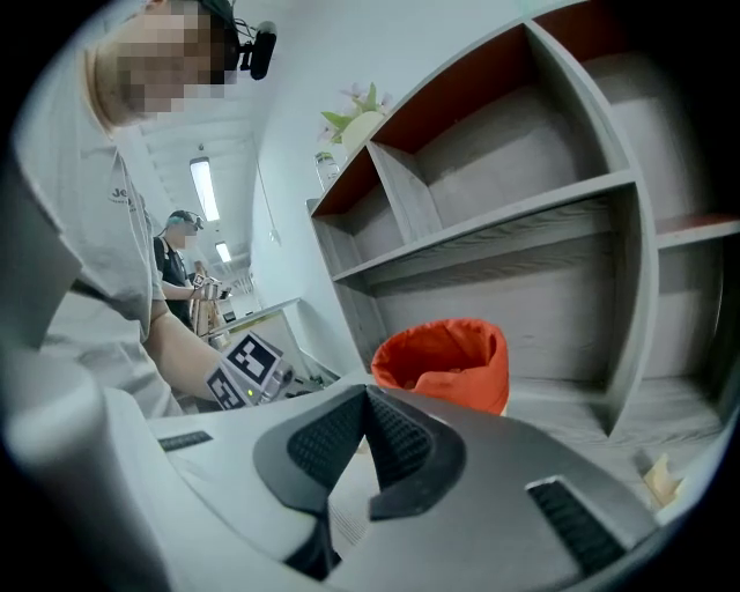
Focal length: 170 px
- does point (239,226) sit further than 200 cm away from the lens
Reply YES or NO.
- YES
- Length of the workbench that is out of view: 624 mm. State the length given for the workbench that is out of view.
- 624 mm
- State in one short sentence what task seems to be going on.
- Someone seems to be using grippers to handle items near a shelf, though the exact task isn't clear.
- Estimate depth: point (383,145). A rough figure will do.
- Approximately 27 cm
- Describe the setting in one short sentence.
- It is an indoor room with white walls, ceiling lights and a grey wooden shelf unit.
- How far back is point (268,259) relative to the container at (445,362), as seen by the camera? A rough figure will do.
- Approximately 153 cm
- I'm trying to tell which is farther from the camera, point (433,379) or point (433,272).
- Point (433,272)
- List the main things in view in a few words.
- Shelf unit, red-orange fabric container, flowers, two people, gripper, ceiling lights.
